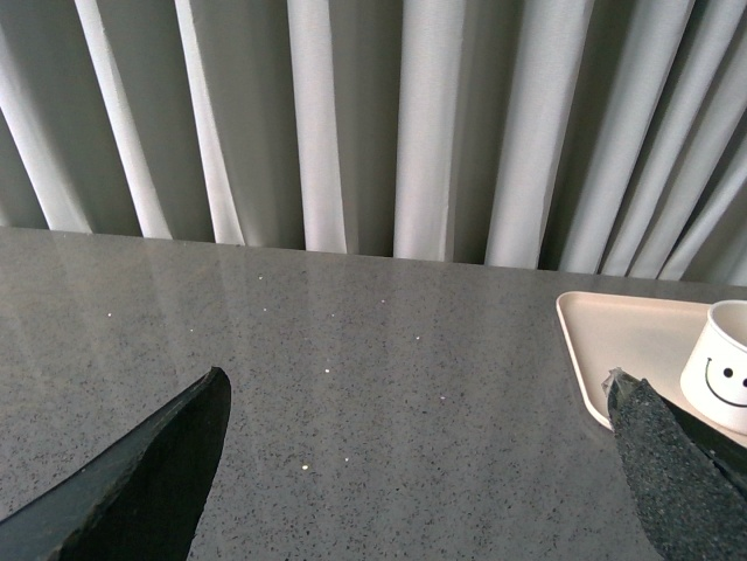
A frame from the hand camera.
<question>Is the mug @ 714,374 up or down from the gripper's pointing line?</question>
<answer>Down.</answer>
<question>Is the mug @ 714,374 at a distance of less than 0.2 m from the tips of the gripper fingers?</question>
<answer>No.</answer>
